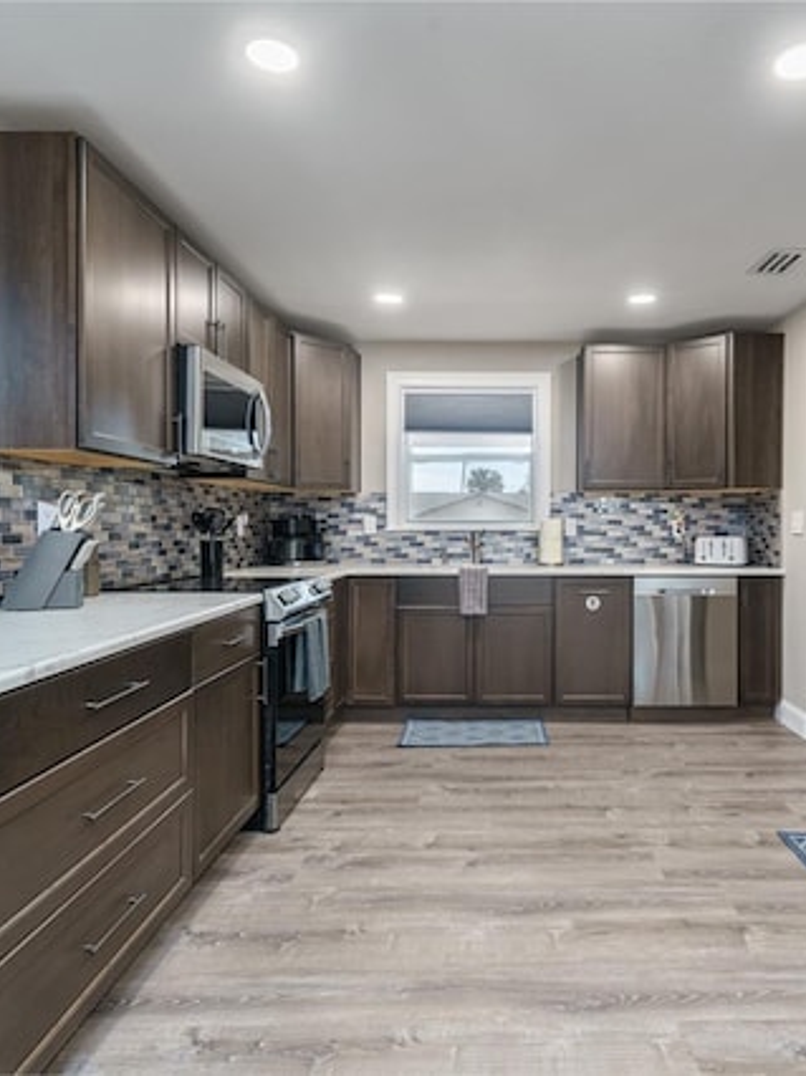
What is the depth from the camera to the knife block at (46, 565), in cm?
212.7
